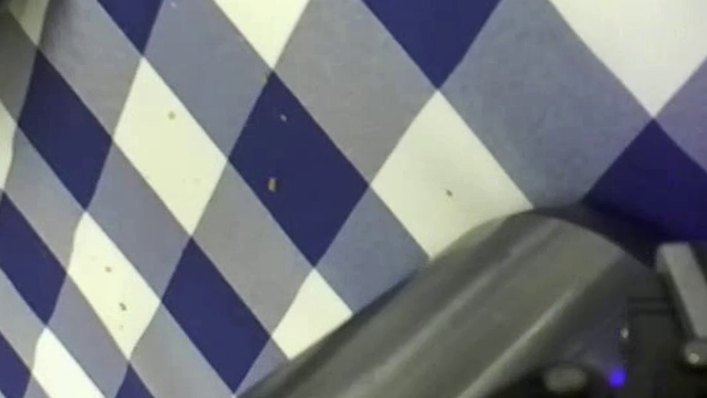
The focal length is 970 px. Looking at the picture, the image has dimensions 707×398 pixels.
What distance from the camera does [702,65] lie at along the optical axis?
197 mm

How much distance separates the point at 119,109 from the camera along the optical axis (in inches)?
13.82

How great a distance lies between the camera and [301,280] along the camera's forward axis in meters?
0.32

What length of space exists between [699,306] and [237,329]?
0.23 meters

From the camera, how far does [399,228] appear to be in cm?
27.8

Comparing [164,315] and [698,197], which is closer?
[698,197]

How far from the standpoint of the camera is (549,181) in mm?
236

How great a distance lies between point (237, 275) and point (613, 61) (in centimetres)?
17.0

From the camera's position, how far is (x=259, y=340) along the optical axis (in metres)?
0.34

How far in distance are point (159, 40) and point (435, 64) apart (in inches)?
4.37

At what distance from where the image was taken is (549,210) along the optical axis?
0.722 ft

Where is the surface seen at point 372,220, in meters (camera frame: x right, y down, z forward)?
(0.006, 0.006, 0.285)

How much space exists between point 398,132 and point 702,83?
91mm

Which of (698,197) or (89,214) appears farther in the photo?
(89,214)

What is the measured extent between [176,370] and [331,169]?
0.456 ft

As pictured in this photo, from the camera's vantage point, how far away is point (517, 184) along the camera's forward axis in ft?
0.80

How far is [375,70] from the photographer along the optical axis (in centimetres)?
26.3

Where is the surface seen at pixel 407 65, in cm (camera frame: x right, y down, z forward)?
(1.4, -3.5, 25.5)

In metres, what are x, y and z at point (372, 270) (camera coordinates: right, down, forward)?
(0.006, 0.021, 0.292)

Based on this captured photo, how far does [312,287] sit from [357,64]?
8.2cm
